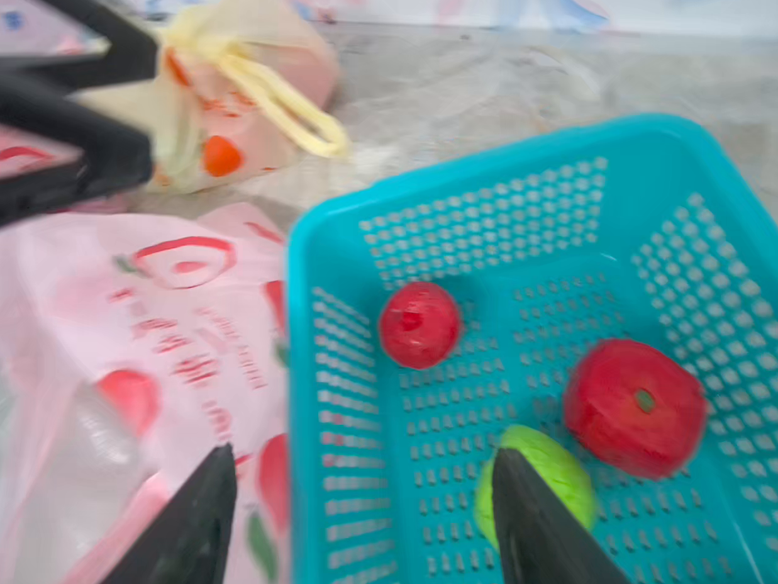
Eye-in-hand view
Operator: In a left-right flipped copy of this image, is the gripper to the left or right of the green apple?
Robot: right
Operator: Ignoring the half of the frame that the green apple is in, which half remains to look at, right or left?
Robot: left
